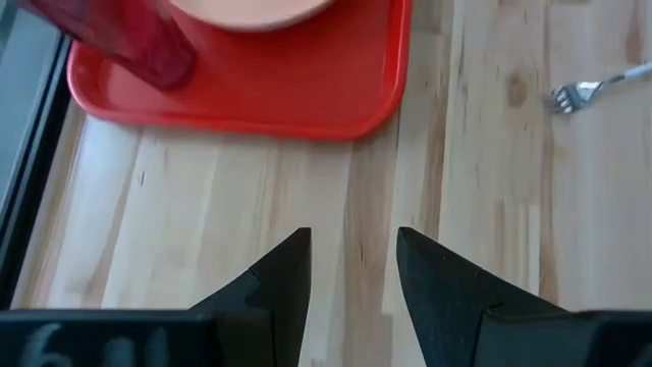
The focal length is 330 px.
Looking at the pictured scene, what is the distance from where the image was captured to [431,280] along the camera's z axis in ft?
0.259

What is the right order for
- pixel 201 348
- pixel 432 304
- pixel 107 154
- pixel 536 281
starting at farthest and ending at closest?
pixel 107 154, pixel 536 281, pixel 432 304, pixel 201 348

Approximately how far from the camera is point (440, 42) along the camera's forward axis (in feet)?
1.110

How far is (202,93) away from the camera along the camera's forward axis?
1.148 ft

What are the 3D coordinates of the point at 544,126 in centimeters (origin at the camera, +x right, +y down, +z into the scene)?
(20.6, -5.7, 31.1)

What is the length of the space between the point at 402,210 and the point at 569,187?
6.03 inches

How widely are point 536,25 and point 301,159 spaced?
0.902 feet

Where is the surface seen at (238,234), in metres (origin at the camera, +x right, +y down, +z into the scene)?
(-0.086, 0.047, 0.318)

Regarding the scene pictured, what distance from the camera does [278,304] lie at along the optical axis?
6.1cm

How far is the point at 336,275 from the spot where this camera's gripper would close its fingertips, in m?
0.202

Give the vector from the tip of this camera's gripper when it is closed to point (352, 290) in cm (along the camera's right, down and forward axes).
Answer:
(1.2, 7.4, 18.9)

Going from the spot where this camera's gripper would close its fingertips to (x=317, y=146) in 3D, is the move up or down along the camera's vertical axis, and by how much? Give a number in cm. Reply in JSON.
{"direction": "up", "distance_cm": 5.9}

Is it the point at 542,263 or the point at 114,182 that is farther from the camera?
the point at 114,182

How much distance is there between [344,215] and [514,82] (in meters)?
0.213

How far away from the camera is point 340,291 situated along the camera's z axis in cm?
29.9

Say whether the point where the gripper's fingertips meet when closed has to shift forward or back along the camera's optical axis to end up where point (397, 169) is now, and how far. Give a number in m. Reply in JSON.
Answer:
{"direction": "forward", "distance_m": 0.207}

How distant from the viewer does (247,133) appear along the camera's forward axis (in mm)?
317

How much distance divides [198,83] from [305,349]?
0.288m

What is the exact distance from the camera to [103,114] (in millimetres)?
331

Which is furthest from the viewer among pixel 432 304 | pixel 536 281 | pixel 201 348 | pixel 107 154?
pixel 107 154

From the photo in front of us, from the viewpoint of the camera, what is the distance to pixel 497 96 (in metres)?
0.322

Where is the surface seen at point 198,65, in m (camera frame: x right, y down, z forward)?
(-0.142, -0.131, 0.357)

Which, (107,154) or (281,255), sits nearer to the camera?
(281,255)

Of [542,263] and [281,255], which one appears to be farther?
[542,263]

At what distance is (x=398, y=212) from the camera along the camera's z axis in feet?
1.012

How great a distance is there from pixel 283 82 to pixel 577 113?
0.946 ft

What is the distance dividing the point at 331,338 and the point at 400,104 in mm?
231
